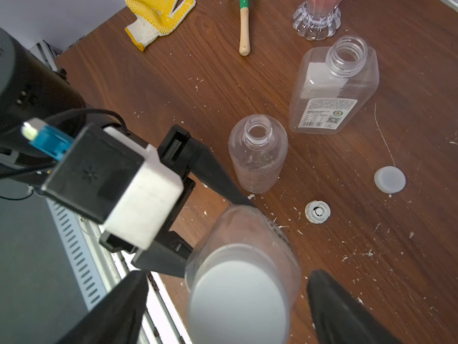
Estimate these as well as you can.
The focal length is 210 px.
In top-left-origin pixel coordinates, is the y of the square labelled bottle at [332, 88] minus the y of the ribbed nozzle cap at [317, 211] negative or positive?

negative

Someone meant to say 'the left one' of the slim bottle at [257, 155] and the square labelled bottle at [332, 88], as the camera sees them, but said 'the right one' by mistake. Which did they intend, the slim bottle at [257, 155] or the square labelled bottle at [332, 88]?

the slim bottle

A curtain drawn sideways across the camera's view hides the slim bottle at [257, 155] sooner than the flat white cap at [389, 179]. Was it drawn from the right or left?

left

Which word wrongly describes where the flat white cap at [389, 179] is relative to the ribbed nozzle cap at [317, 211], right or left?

left

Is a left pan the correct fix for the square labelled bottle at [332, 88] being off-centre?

no

